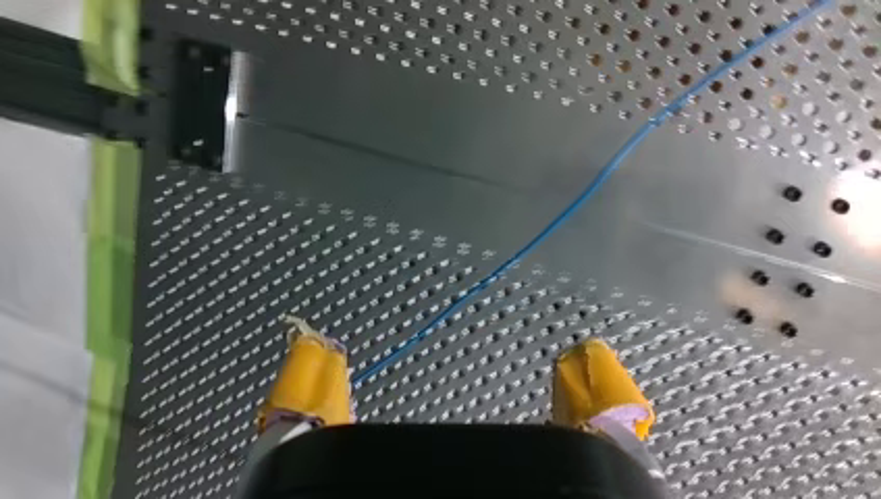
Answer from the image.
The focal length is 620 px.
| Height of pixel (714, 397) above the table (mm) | 0 |
